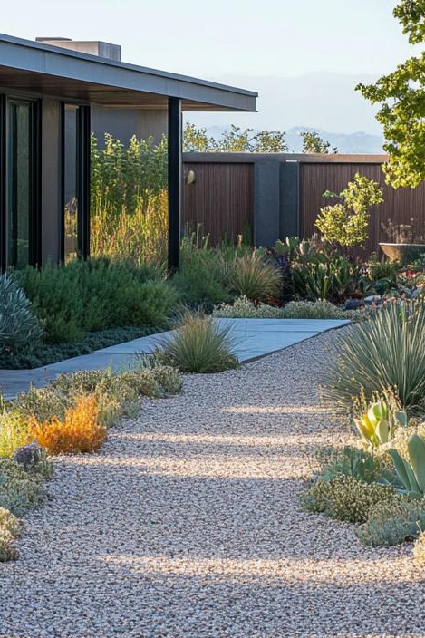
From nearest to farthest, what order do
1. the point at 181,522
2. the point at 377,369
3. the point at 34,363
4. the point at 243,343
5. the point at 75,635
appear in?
1. the point at 75,635
2. the point at 181,522
3. the point at 377,369
4. the point at 34,363
5. the point at 243,343

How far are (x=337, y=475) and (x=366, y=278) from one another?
1437 centimetres

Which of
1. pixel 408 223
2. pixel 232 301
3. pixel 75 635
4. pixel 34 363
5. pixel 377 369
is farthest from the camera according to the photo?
pixel 408 223

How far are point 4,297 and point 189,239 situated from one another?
28.9 ft

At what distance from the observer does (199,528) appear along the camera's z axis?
24.0ft

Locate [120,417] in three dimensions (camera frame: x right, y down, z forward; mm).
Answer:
(-678, 729, 10696)

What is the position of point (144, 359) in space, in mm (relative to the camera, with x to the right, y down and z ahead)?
(-636, 377, 13515)

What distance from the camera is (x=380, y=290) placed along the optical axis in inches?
843

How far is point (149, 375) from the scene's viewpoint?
12127mm

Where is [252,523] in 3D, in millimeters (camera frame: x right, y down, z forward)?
(205, 1051, 7449)

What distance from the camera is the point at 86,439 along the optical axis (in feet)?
30.5

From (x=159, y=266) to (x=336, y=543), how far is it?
13027 mm

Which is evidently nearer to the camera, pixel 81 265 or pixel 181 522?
pixel 181 522

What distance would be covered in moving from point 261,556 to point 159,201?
14843 millimetres

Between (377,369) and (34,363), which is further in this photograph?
(34,363)

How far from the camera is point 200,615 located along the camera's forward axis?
5709 mm

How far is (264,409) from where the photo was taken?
445 inches

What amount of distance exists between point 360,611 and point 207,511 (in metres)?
1.99

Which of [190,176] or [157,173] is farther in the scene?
[190,176]

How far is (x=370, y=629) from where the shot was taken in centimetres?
557

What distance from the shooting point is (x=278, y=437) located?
10.0m

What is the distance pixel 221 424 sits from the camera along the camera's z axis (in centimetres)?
1055

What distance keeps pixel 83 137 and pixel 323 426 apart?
1072 centimetres
